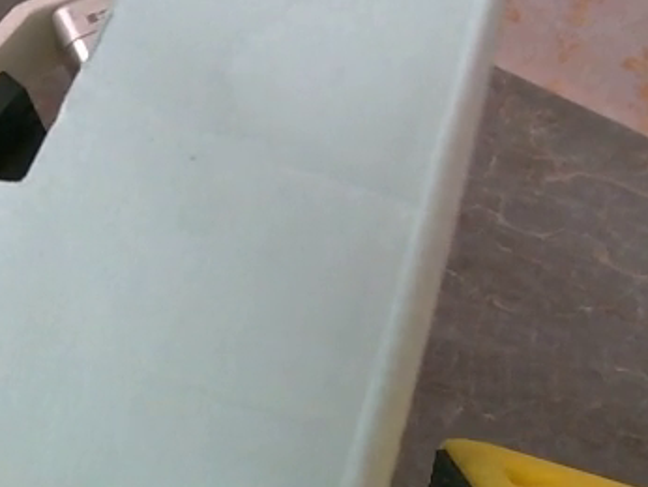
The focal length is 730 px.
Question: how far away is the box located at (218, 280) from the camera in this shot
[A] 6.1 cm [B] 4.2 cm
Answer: A

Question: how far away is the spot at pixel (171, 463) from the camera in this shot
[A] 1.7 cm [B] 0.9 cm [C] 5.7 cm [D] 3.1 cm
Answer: C

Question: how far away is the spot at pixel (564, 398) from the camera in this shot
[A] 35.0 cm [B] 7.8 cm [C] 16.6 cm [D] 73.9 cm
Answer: A

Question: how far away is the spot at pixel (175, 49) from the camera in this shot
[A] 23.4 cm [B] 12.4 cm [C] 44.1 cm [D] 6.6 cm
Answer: D

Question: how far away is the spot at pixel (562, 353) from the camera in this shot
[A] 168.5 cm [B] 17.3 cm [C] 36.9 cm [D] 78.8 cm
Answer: C

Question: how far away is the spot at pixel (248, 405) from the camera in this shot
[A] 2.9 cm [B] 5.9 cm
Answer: B

